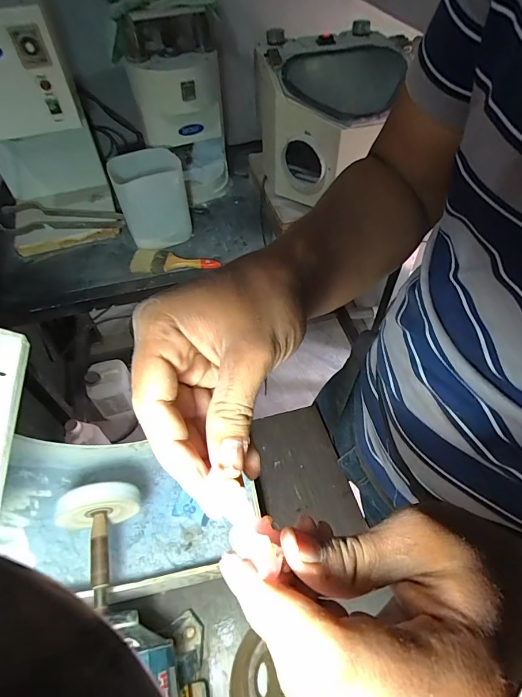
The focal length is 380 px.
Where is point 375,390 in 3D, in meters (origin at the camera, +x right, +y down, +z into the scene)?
(0.127, 0.046, 0.425)

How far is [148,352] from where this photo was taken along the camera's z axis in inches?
7.43

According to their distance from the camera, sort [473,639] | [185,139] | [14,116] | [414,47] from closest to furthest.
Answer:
[473,639]
[14,116]
[414,47]
[185,139]

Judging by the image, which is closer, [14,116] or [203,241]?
[14,116]

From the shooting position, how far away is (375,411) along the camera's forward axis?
16.68 inches

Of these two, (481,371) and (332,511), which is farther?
(332,511)

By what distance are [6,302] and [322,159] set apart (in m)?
0.701

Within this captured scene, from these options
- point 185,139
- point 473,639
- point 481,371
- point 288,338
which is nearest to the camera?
point 473,639

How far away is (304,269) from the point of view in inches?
8.85

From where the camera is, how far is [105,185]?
40.31 inches

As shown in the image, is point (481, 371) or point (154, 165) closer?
point (481, 371)

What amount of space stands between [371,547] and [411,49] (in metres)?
0.952

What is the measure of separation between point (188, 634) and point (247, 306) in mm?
450

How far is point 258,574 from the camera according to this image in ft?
0.476

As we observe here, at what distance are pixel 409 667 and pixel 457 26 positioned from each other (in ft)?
1.210

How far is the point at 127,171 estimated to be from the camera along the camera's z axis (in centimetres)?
84.1

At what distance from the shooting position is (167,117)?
853 mm

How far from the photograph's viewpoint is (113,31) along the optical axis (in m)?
0.782

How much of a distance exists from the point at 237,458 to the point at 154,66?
926 mm

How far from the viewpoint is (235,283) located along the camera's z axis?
20.0 centimetres

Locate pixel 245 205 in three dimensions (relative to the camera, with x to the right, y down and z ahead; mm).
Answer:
(-43, -385, 1036)

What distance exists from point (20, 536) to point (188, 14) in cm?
96.0

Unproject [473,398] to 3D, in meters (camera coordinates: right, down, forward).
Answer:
(0.158, 0.037, 0.285)
